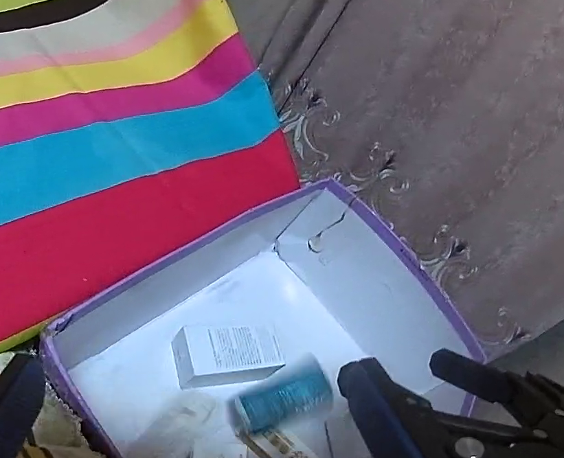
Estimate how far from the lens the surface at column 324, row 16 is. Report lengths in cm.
About 90.3 cm.
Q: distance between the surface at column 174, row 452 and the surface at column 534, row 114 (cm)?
Around 92.3 cm, point to point.
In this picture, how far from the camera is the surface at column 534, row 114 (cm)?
78.8 cm or so.
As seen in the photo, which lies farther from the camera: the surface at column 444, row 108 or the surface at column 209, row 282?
The farther one is the surface at column 444, row 108.
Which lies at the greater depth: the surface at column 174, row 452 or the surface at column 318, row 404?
It would be the surface at column 318, row 404.
